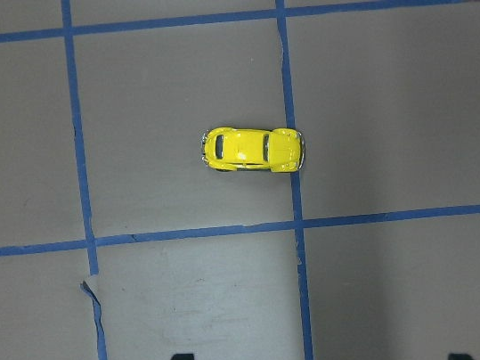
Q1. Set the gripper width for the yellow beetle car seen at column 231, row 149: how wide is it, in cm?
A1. 4.3 cm.

